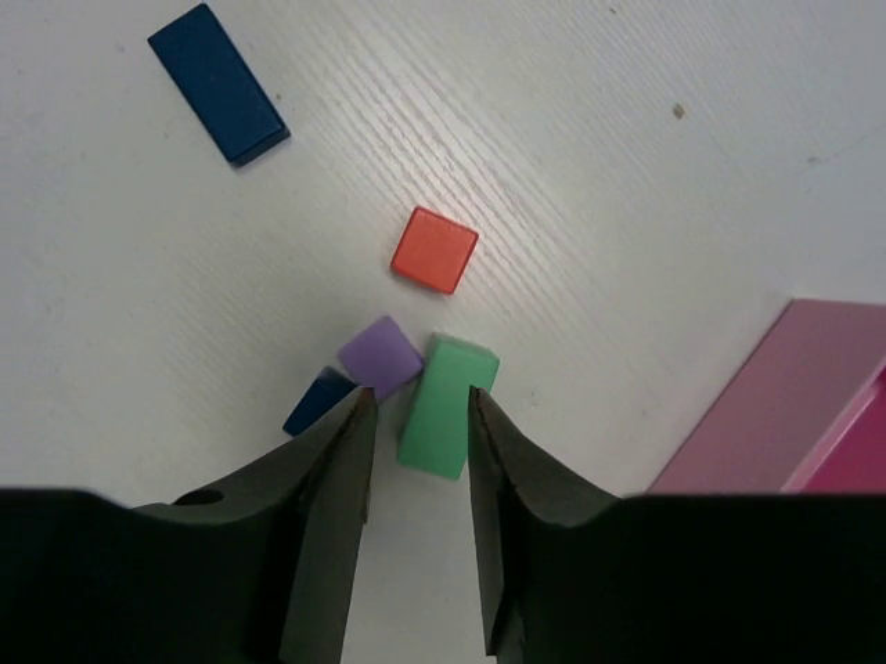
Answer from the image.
The approach-axis offset between the TCP and the purple block at pixel (380, 358) is 6.9 cm.
The side-to-side move that centers the gripper on the purple block at pixel (380, 358) is 2.3 cm left.
The gap from the gripper tips to the green block at pixel (435, 435) is around 9.4 cm.
The side offset from the fingertips to the red block at pixel (435, 249) works out to 0.2 cm right.
Along the tool axis, the red block at pixel (435, 249) sits beyond the tool tip by 9.3 cm.
